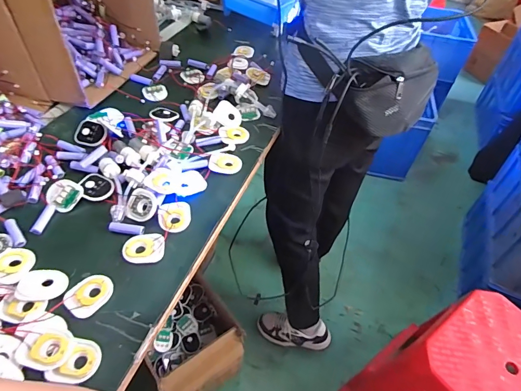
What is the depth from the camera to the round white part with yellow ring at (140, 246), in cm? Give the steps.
Edges: (122, 248), (164, 248)
True size parallel to the image plane ≈ 6.3 cm
Size in the image = 164 - 122 = 42 px
Focal length ≈ 360 px
Depth = focal length × true size / size in the image = 360 × 6.3 / 42 = 54.0 cm
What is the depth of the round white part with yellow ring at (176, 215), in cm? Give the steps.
Edges: (157, 217), (191, 217)
True size parallel to the image plane ≈ 5.4 cm
Size in the image = 191 - 157 = 34 px
Depth = focal length × true size / size in the image = 360 × 5.4 / 34 = 57.2 cm
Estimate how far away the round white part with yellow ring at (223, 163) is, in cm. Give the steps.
Edges: (208, 161), (242, 166)
True size parallel to the image plane ≈ 6.2 cm
Size in the image = √((242 - 208)² + (166 - 161)²) = 34 px
Depth = focal length × true size / size in the image = 360 × 6.2 / 34 = 65.6 cm
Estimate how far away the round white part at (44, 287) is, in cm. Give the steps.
Edges: (16, 287), (68, 283)
True size parallel to the image plane ≈ 7.1 cm
Size in the image = √((68 - 16)² + (287 - 283)²) = 52 px
Depth = focal length × true size / size in the image = 360 × 7.1 / 52 = 49.2 cm
